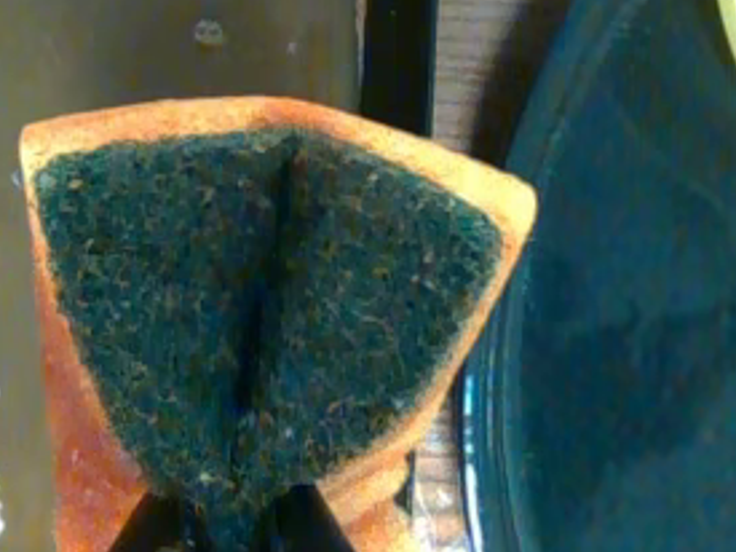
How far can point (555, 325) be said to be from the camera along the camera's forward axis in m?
0.230

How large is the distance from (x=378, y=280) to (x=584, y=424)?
0.163 meters

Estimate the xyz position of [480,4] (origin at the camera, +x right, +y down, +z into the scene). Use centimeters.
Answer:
(2.8, -6.8, 22.0)

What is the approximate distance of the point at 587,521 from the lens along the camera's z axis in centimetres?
23.9

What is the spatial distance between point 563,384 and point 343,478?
0.503ft

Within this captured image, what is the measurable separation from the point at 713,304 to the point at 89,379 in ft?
0.639

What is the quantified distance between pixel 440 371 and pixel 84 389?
0.114 ft

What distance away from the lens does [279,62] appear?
0.206m

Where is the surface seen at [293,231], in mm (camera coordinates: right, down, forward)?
(-8, -4, 85)

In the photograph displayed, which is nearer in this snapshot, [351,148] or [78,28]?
[351,148]

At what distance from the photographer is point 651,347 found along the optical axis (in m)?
0.237

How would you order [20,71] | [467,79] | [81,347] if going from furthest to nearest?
[467,79] → [20,71] → [81,347]

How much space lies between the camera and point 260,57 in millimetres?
204

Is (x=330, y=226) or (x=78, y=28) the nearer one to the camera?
(x=330, y=226)

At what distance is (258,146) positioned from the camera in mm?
82

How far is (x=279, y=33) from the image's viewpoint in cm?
20.5

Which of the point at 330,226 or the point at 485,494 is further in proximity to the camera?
the point at 485,494

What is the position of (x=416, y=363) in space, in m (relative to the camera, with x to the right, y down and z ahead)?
(0.004, 0.008, 0.087)

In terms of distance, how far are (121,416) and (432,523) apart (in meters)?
0.161

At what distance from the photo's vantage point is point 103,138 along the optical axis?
7.8 cm

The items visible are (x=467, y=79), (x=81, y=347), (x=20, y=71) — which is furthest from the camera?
(x=467, y=79)

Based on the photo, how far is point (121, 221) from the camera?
7.9 centimetres

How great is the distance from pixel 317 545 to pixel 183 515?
0.047ft
